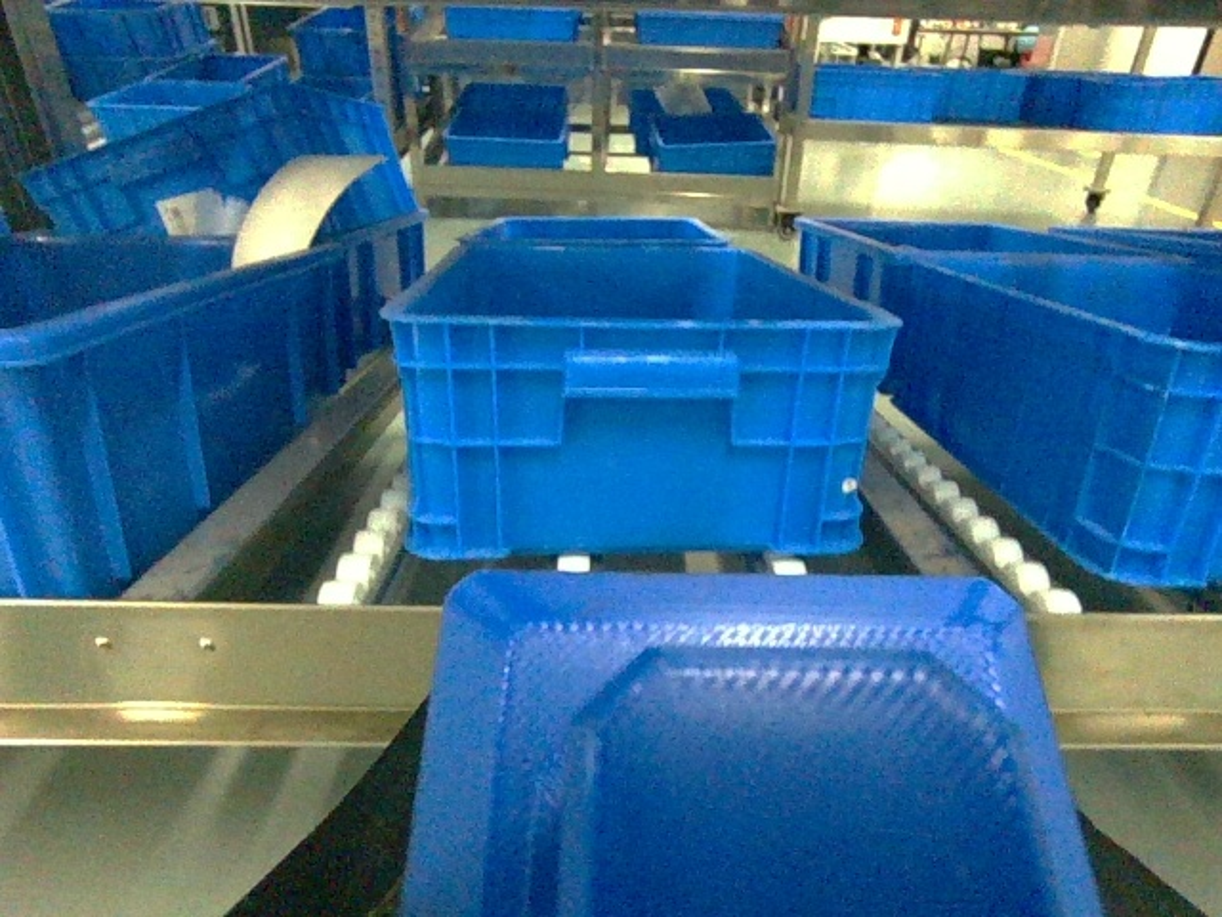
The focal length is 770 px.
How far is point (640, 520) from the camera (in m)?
0.51
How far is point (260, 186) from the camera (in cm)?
83.2
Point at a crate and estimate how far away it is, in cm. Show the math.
Position in the image: (638, 400)
Opposite edges: (404, 390), (878, 385)
Size in pixels = √((878 − 404)² + (390 − 385)²) = 474 px
Real size ≈ 29.1 cm
Depth = focal length × real size ÷ size in pixels = 770 × 29.1 ÷ 474 = 47.3 cm
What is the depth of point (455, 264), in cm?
69.1
